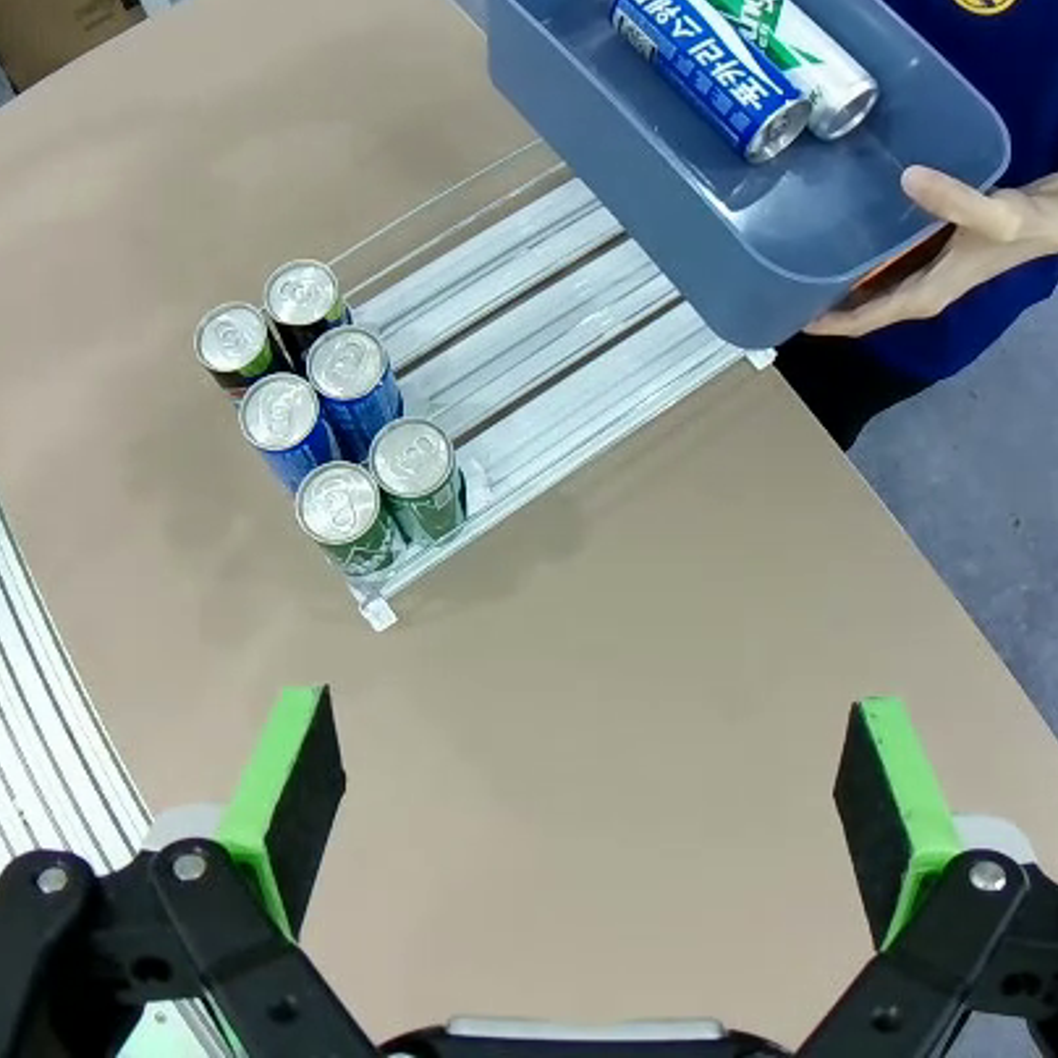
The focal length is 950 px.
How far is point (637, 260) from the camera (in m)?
0.774
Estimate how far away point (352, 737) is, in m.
0.644
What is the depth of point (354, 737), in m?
0.645
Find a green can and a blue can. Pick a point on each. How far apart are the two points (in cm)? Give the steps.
Green can: at (409, 456), depth ≈ 56.9 cm
Blue can: at (352, 375), depth ≈ 58.3 cm
Difference across the image ≈ 6.5 cm
Depth difference = 58.3 − 56.9 = 1.4 cm
Straight-line distance = √(difference across the image² + depth difference²) = √(6.5² + 1.4²) = 6.6 cm
